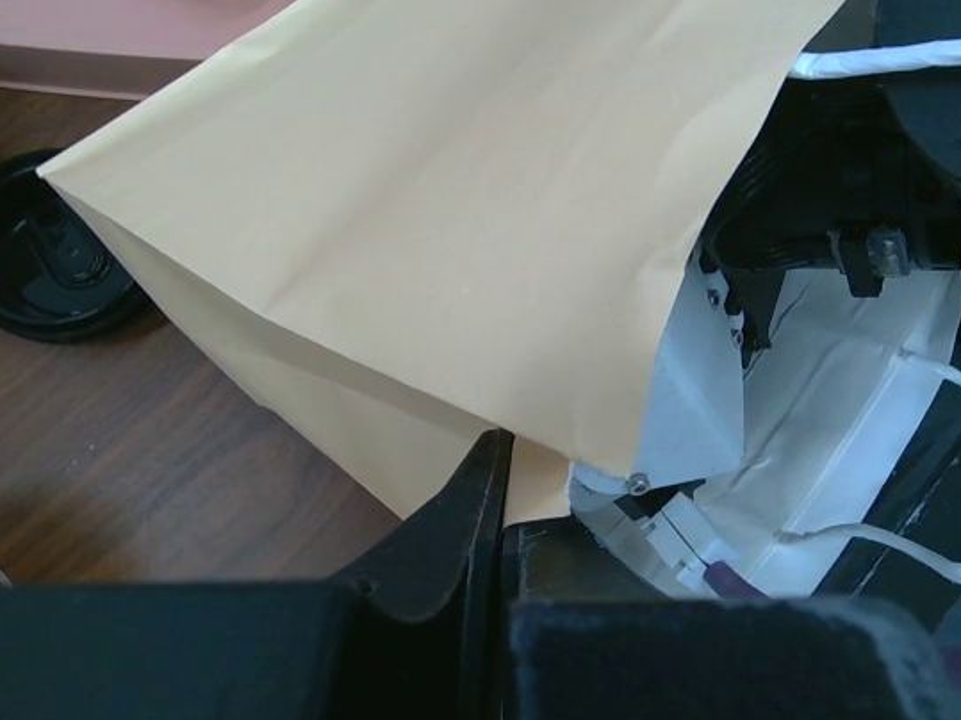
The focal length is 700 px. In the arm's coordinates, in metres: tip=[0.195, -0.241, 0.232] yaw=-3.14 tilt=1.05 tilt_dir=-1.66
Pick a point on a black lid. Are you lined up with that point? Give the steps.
Black lid: at (47, 282)
Going straight down, the gripper lands at: (460, 465)
Error right in the picture ≈ -0.196 m
Error up in the picture ≈ 0.081 m
Picture right, in the arm's axes = (cos(yaw), sin(yaw)) = (cos(-3.14), sin(-3.14)) = (-1.000, -0.002)
Picture up, in the arm's axes = (-sin(yaw), cos(yaw)) = (0.002, -1.000)
Move = error right * picture right + error up * picture up = -0.196 * (-1.000, -0.002) + 0.081 * (0.002, -1.000) = (0.196, -0.081) m
Goal = tip + move = (0.195, -0.241) + (0.196, -0.081) = (0.391, -0.322) m
Length of the move = sqrt(0.196^2 + (-0.081)^2) = 0.212 m
Lined up (within 0.02 m)? 0.212 >= 0.02, so no
